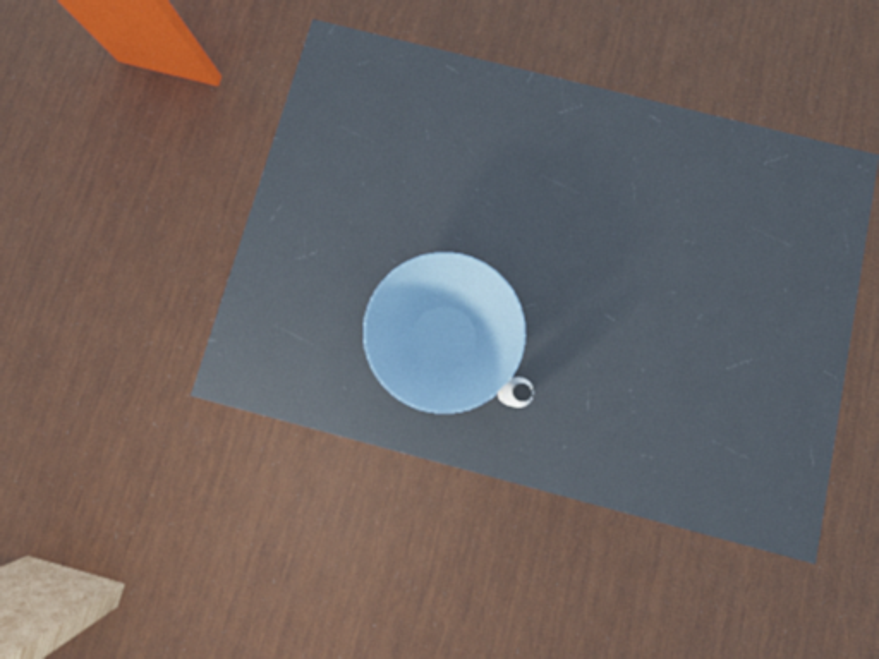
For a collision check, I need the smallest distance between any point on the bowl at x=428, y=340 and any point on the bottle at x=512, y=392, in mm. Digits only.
12
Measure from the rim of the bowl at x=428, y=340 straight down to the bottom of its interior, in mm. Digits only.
114
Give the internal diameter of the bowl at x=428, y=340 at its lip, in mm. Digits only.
240
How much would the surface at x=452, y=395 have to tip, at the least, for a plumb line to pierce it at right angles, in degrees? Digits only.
61
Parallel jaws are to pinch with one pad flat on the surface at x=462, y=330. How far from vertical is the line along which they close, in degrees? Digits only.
1
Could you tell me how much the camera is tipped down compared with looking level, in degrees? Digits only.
83
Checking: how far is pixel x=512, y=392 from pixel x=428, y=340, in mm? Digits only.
191
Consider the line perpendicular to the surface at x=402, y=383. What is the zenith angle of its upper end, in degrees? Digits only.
63
